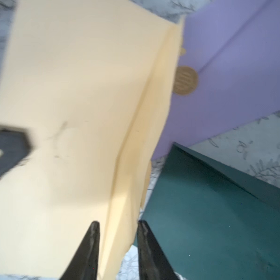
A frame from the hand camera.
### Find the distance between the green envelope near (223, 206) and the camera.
about 15.5 cm

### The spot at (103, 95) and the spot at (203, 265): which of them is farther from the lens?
the spot at (203, 265)

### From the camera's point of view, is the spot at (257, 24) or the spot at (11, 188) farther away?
the spot at (257, 24)

